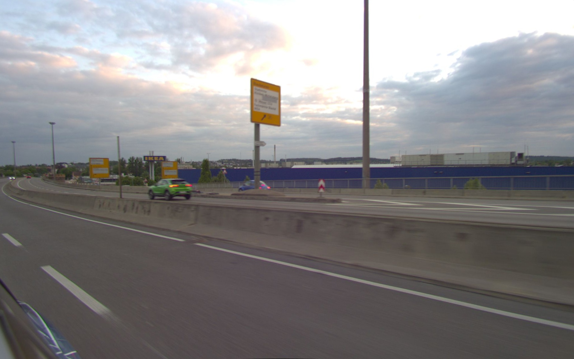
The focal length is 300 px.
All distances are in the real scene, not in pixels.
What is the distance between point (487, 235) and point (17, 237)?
12593 millimetres

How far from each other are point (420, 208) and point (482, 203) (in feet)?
17.7

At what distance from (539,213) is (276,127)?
52.5 ft

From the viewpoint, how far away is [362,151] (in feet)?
102

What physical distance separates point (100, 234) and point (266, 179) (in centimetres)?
6926

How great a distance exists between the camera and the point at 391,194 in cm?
2374

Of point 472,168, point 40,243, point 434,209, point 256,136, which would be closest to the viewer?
point 40,243

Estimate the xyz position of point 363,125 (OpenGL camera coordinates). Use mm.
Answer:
(8383, 5299, -30927)

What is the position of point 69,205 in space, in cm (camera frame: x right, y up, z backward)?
(-1379, -171, -1931)

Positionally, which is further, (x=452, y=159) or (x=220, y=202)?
(x=452, y=159)

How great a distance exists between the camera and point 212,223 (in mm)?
8744

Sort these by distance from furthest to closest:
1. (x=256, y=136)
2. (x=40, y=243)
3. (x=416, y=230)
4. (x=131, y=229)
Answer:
(x=256, y=136)
(x=131, y=229)
(x=40, y=243)
(x=416, y=230)

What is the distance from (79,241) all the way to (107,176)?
173 feet

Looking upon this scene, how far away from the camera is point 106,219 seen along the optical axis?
13.4 m

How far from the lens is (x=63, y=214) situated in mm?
17227

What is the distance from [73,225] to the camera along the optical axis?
12.4m

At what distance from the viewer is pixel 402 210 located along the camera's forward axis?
526 inches

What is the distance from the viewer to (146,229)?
32.8 ft

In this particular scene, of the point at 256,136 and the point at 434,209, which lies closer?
the point at 434,209

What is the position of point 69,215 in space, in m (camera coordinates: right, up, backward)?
(-11.84, -1.99, -16.57)

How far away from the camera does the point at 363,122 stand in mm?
30988

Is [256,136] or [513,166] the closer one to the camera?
[256,136]

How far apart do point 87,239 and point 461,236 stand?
9.63 m
